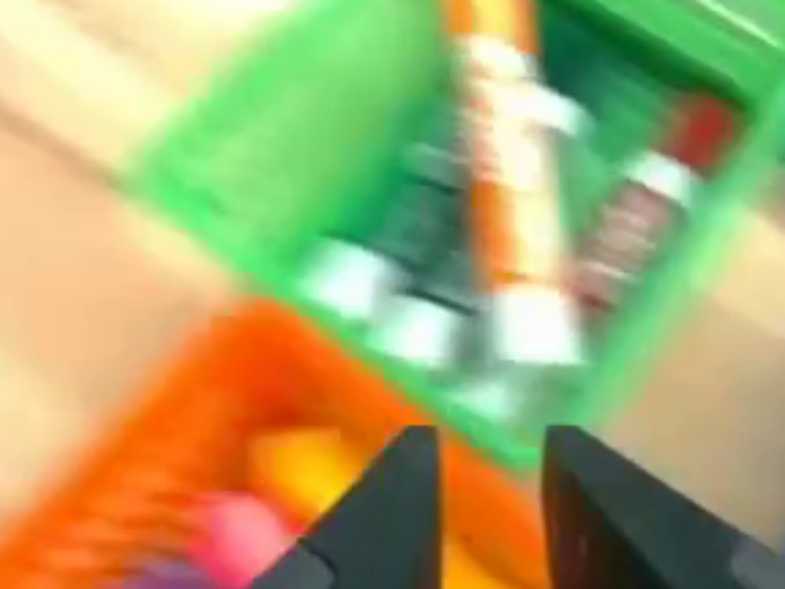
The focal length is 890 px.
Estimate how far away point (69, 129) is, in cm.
26.0
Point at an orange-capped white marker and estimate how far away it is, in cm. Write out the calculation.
Location: (491, 9)
Endpoints: (473, 170), (552, 159)
Size in pixels = √((552 − 473)² + (170 − 159)²) = 80 px
Real size ≈ 2.1 cm
Distance from the camera = focal length × real size ÷ size in pixels = 890 × 2.1 ÷ 80 = 23.4 cm
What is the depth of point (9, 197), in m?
0.251
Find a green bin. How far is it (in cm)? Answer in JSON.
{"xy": [720, 17], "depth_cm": 24.2}
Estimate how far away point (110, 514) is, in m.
0.174
